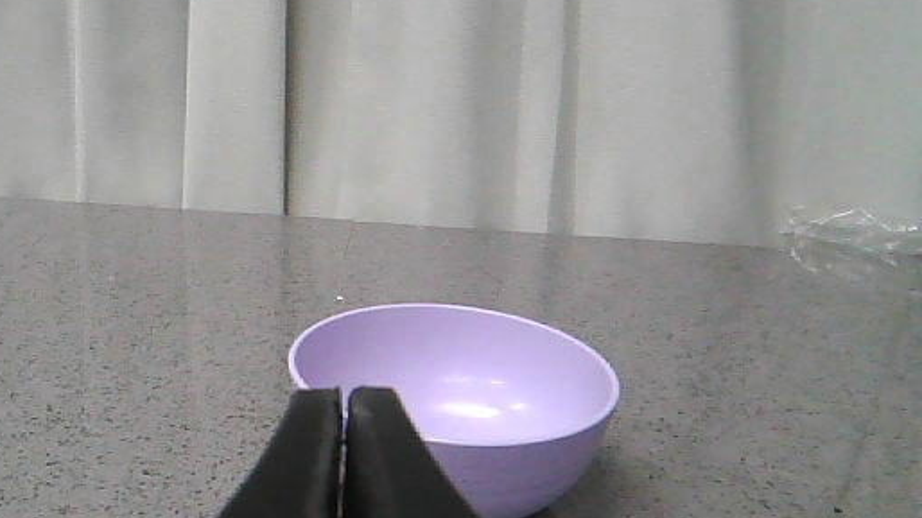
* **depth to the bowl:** 0.414 meters
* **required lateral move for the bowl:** Right
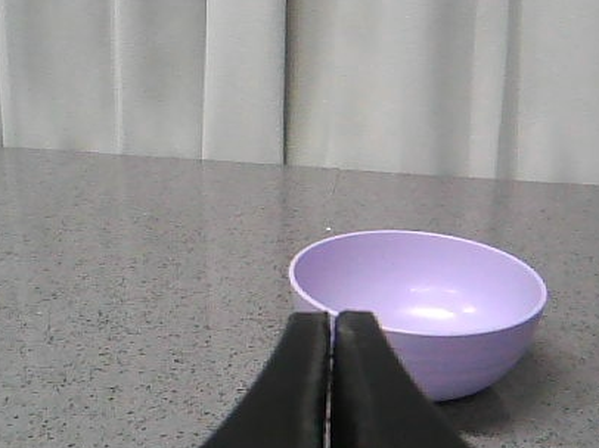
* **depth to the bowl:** 0.432 meters
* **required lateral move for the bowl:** Right
